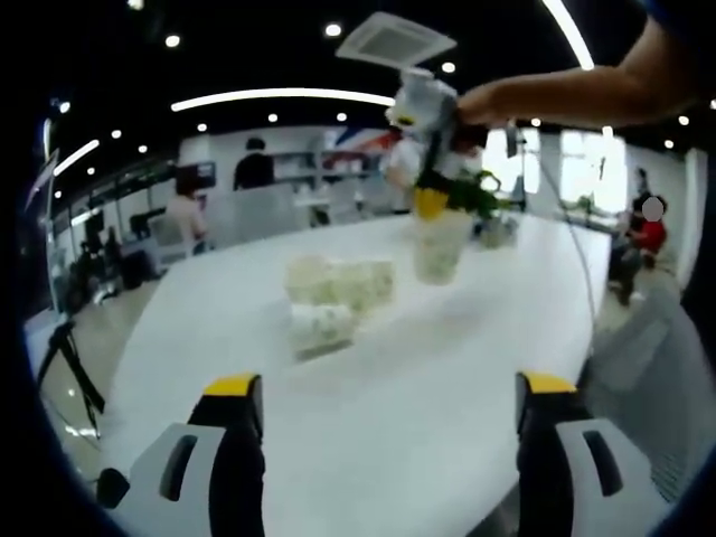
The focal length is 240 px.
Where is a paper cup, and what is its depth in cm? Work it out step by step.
Pixel: (319, 327)
Endpoints: (322, 305), (322, 347)
Apparent size = 347 - 305 = 42 px
Real size: about 5.7 cm
Depth = focal length * real size / apparent size = 240 * 5.7 / 42 = 32.6 cm
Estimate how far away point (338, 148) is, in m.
4.999
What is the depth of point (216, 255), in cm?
84.8
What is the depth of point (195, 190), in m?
2.010
